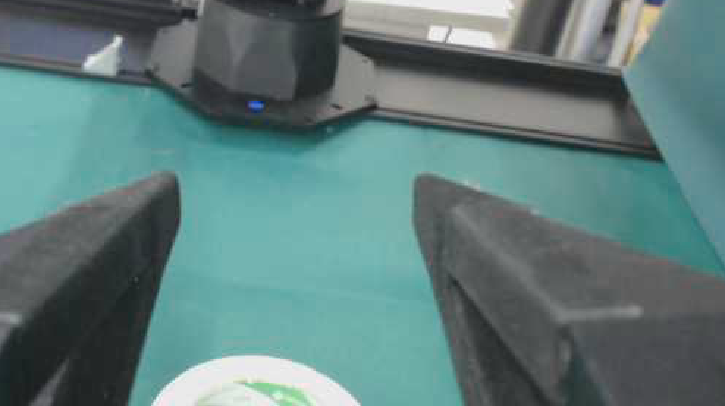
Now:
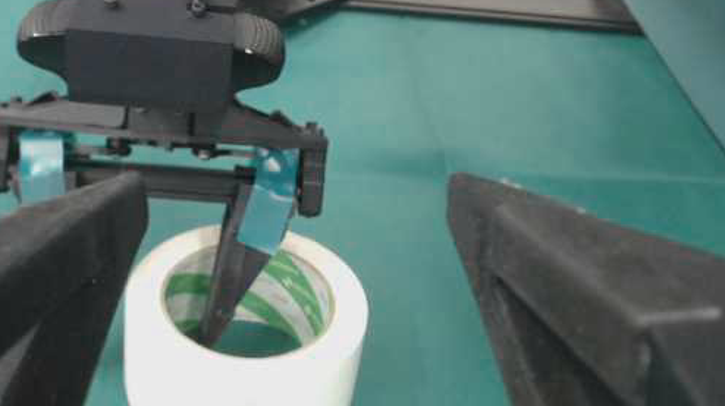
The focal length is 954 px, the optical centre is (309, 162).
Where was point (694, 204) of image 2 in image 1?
hidden
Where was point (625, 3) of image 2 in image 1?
[646, 124]
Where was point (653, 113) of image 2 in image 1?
[668, 246]
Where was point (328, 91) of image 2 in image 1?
[350, 206]
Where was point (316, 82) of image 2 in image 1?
[339, 196]
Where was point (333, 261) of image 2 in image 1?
[347, 400]
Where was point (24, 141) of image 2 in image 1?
hidden
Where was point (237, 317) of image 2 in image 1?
out of view
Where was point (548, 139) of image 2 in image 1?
hidden
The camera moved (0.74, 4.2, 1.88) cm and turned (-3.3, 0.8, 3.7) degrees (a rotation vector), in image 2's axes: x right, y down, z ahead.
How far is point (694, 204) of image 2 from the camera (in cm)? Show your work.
Match in image 1: hidden, so can't triangulate
Depth ≈ 62.4 cm
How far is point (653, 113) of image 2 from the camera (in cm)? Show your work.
Match in image 1: (668, 246)
Lens distortion: small
With the camera's turn undone = (668, 246) rotated by (3.3, -0.8, -3.7) degrees = (655, 168)
Shift in y = 168 - 113 = 55 px
Pixels from centre = 168 - 162 = 6 px
Depth = (focal length * move down - pixels from centre * move ahead) / shift = (954 * 4.2 - 6 * 1.88) / 55 = (4006.8 - 11.28) / 55 = 3995.52 / 55 = 72.6 cm
